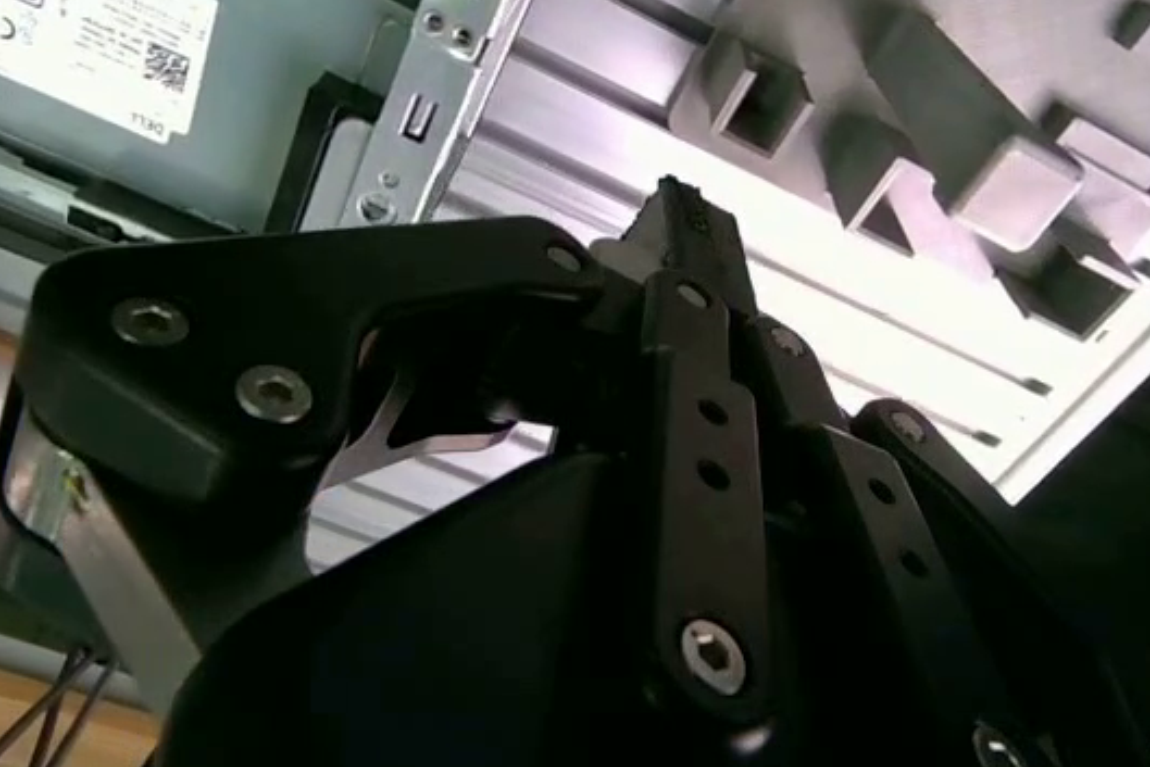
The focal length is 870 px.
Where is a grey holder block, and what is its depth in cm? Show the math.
Location: (1007, 181)
Endpoints: (930, 168), (1001, 95)
Size in pixels = sqrt((1001 - 930)**2 + (168 - 95)**2) = 102 px
Actual size ~ 2.8 cm
Distance from the camera = focal length * actual size / size in pixels = 870 * 2.8 / 102 = 23.9 cm
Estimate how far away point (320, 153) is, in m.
0.205
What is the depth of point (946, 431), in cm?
45.6
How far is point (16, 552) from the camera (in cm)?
8.4
